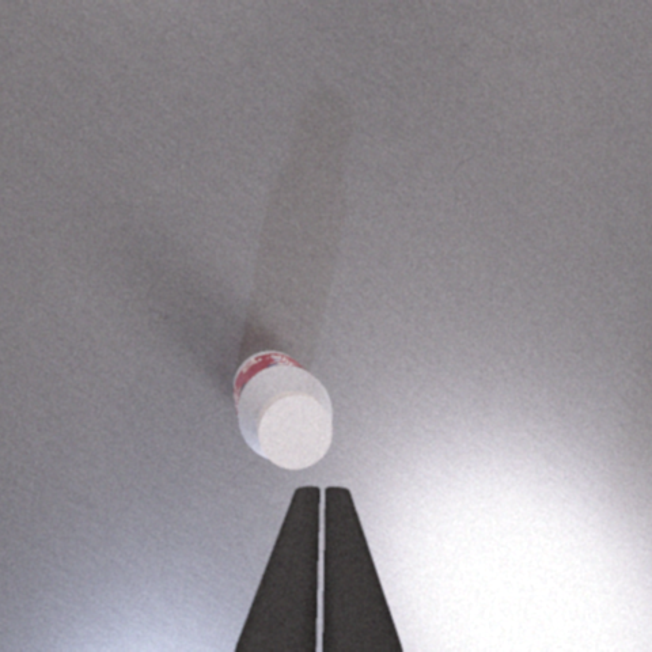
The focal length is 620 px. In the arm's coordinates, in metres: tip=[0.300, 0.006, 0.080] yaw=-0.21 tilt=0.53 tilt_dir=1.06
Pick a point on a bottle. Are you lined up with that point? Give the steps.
Bottle: pixel (284, 409)
Going straight down, the gripper lands at: (270, 395)
Gap right in the image: about 0.004 m
Gap up in the image: about -0.002 m
Image right, in the arm's axes = (cos(yaw), sin(yaw)) = (cos(-0.21), sin(-0.21)) = (0.978, -0.208)
Image up, in the arm's axes = (-sin(yaw), cos(yaw)) = (0.208, 0.978)
Move = gap right * image right + gap up * image up = 0.004 * (0.978, -0.208) + (-0.002) * (0.208, 0.978) = (0.003, -0.003) m
Goal = tip + move = (0.300, 0.006) + (0.003, -0.003) = (0.303, 0.003) m
Distance to move = sqrt(0.003^2 + (-0.003)^2) = 0.004 m
Lined up (within 0.02 m)? 0.004 < 0.02, so yes
